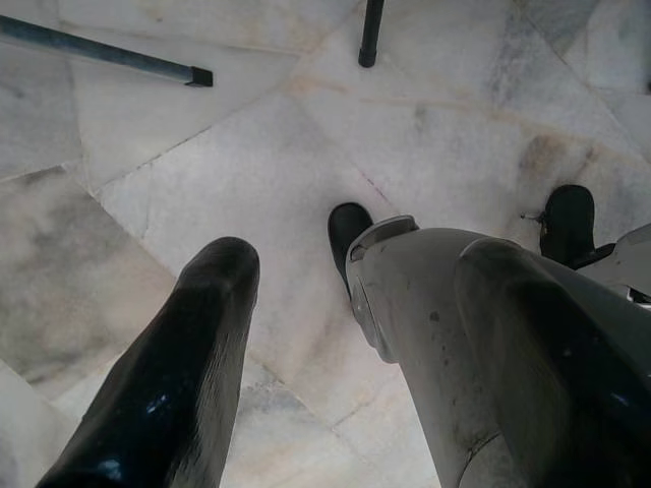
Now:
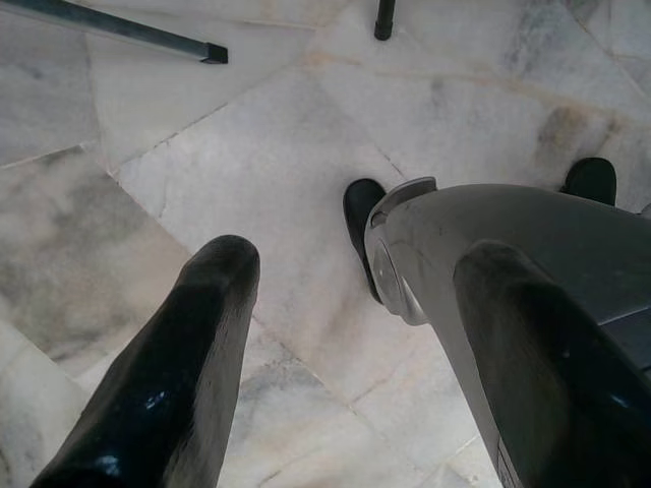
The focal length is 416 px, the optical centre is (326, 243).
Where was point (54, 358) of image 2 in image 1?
[30, 381]
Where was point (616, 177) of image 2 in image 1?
[594, 204]
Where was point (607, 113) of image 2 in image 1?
[585, 141]
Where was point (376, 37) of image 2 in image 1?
[361, 64]
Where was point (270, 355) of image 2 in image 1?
[252, 377]
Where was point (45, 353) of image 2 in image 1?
[21, 375]
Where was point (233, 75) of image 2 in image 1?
[218, 98]
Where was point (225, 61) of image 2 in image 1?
[210, 84]
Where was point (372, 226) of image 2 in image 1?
[352, 260]
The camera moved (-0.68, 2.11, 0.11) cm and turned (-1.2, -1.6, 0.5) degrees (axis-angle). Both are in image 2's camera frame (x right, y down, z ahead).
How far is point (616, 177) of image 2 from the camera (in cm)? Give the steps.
Same point in image 1: (594, 204)
Lens distortion: small
With the camera's turn undone = (594, 204) rotated by (1.2, 1.6, -0.5) degrees = (611, 192)
Disparity in y = 192 − 177 = 15 px
Pixels from centre = 192 − 243 = -51 px
Depth = (focal length × move down − pixels from centre × move ahead) / disparity = (416 × 2.11 − (-51) × 0.11) / 15 = (877.76 − (-5.61)) / 15 = 883.37 / 15 = 58.9 cm
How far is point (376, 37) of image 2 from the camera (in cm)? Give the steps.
Same point in image 1: (361, 64)
Lens distortion: small
With the camera's turn undone = (361, 64) rotated by (1.2, 1.6, -0.5) degrees = (371, 53)
Disparity in y = 53 − 37 = 16 px
Pixels from centre = 53 − 243 = -190 px
Depth = (focal length × move down − pixels from centre × move ahead) / disparity = (416 × 2.11 − (-190) × 0.11) / 16 = (877.76 − (-20.9)) / 16 = 898.66 / 16 = 56.2 cm
